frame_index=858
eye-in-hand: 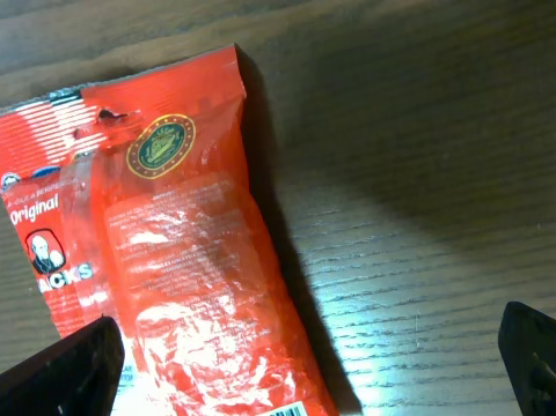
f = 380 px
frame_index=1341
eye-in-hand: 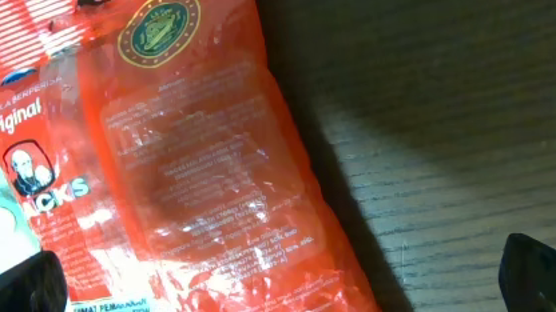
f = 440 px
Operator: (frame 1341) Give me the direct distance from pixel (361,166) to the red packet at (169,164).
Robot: 6.2 cm
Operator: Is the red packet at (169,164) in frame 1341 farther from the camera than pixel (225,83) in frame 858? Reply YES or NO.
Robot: NO
